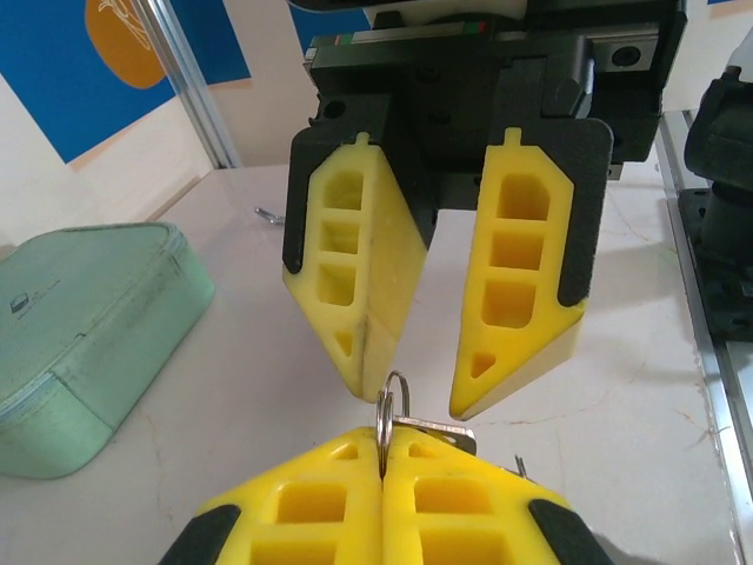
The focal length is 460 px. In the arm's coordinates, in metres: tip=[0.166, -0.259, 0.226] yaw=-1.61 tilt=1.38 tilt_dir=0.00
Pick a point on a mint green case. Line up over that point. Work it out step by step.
Mint green case: pixel (100, 303)
Spot straight below the gripper: below the picture
Gap right in the picture ≈ -0.287 m
Gap up in the picture ≈ 0.263 m
Picture right, in the arm's axes = (cos(yaw), sin(yaw)) = (cos(-1.61), sin(-1.61)) = (-0.039, -0.999)
Picture up, in the arm's axes = (-sin(yaw), cos(yaw)) = (0.999, -0.039)
Move = gap right × picture right + gap up × picture up = -0.287 × (-0.039, -0.999) + 0.263 × (0.999, -0.039) = (0.274, 0.276) m
Target = tip + move = (0.166, -0.259) + (0.274, 0.276) = (0.440, 0.017) m
Distance to move = √(0.274² + 0.276²) = 0.389 m
Lined up before the move (within 0.02 m)? 0.389 ≥ 0.02, so no
